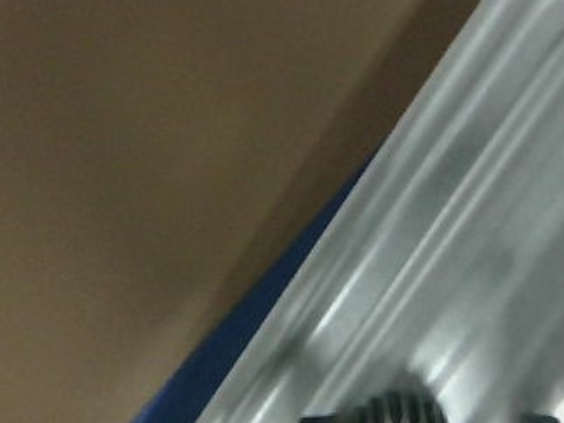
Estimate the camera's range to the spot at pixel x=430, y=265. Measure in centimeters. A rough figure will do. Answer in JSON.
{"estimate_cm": 15}

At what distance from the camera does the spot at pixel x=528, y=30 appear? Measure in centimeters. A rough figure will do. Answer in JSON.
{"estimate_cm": 14}

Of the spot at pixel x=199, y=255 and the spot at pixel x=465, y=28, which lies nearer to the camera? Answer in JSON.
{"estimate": "spot at pixel x=465, y=28"}

